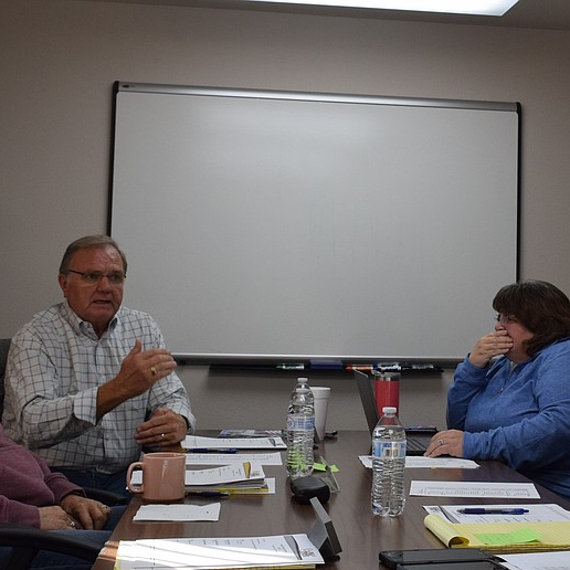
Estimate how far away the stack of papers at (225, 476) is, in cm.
201.6
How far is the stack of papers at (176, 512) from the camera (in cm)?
168.5
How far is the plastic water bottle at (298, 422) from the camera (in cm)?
215.8
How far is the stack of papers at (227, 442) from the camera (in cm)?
268.0
